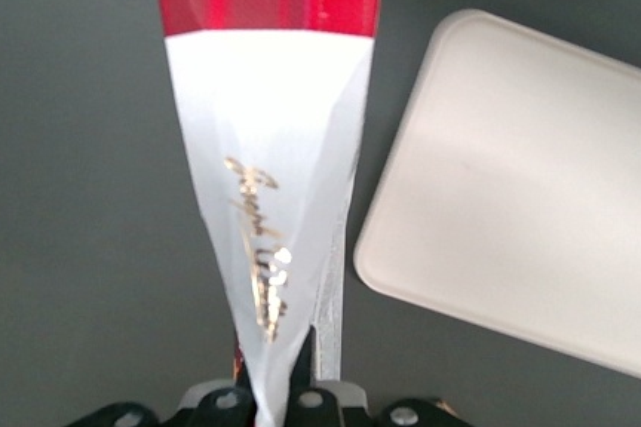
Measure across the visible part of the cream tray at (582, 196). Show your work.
Physical span ≈ 27.0 cm
Edge pixels: (538, 344), (638, 69)
Span in pixels = √((638 − 538)² + (344 − 69)²) = 293 px
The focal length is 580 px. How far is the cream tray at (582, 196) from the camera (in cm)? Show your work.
Depth = focal length × physical span / span in pixels = 580 × 27.0 / 293 = 53.4 cm
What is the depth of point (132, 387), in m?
0.566
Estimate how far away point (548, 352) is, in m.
0.557
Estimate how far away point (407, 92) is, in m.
0.506
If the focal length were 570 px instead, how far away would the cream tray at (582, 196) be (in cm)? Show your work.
Depth = focal length × physical span / span in pixels = 570 × 27.0 / 293 = 52.5 cm
